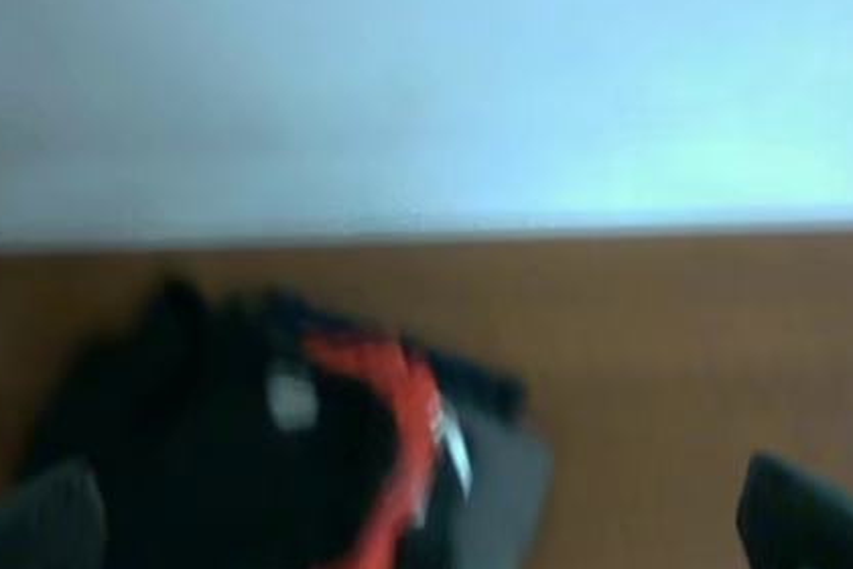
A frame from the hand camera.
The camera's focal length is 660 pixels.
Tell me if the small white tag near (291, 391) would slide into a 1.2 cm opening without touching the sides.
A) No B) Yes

A

